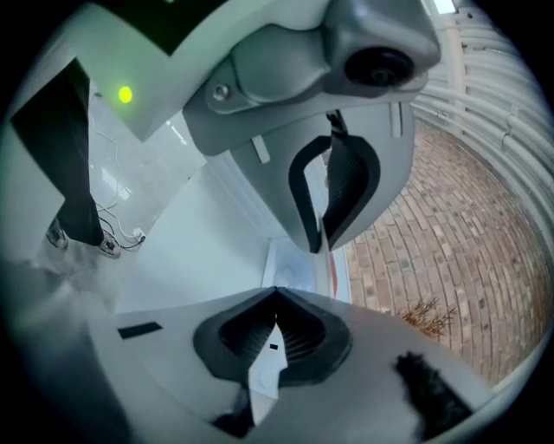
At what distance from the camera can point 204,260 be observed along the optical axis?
0.768 feet

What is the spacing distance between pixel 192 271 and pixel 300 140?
26.1 cm

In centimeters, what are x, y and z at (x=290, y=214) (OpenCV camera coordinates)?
(1.0, -0.4, 10.0)

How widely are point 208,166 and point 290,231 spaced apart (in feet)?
0.86

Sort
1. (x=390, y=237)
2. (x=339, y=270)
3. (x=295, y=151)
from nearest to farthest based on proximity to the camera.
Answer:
(x=295, y=151), (x=339, y=270), (x=390, y=237)

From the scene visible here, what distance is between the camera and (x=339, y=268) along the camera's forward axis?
28.5 cm

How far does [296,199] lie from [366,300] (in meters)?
0.56

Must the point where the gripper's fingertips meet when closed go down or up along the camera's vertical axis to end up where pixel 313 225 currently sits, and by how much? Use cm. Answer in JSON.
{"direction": "up", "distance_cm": 4.9}

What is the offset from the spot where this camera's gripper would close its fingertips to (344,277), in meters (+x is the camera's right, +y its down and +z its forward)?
(0.163, 0.077, 0.160)

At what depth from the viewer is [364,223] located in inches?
3.83

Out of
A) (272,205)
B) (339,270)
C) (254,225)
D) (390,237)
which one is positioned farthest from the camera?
(390,237)

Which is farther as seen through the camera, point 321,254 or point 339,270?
point 339,270

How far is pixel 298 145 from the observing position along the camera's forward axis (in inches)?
2.54

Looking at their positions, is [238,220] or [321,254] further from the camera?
[238,220]

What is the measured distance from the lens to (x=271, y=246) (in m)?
0.42

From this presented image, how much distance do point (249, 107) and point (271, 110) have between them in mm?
10

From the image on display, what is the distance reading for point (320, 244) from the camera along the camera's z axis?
0.12 metres

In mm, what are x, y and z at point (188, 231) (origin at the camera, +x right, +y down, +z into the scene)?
(-166, 22, 216)

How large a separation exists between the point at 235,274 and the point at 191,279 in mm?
112

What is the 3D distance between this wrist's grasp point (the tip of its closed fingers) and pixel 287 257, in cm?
32.5

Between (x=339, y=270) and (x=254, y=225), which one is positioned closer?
(x=339, y=270)

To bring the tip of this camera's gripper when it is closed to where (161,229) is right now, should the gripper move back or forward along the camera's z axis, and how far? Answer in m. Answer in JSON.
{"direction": "forward", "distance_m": 0.068}

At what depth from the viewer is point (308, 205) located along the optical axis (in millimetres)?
99

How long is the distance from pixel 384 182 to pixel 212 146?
0.363ft

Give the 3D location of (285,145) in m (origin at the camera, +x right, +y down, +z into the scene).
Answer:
(0.004, -0.041, 0.065)

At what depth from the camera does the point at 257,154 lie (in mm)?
70

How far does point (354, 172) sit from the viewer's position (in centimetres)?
8.6
